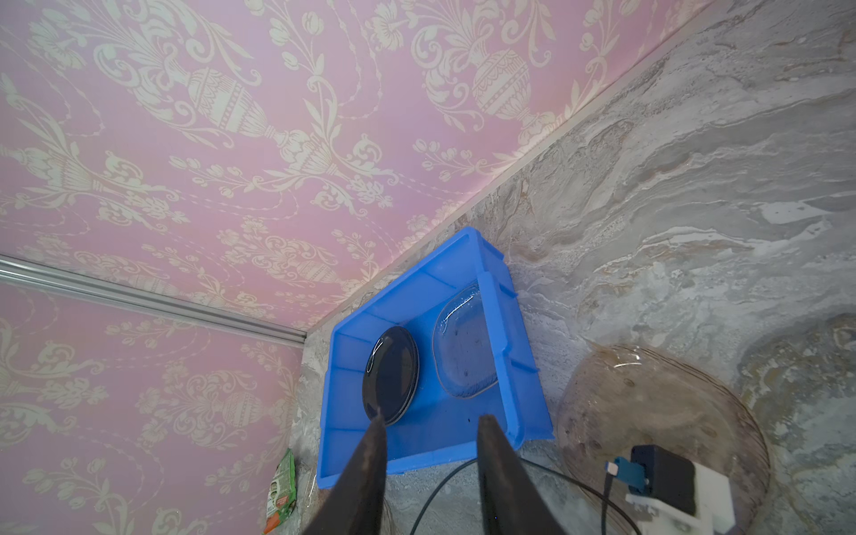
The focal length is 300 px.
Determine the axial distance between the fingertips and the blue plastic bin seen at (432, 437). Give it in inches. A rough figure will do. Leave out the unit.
9

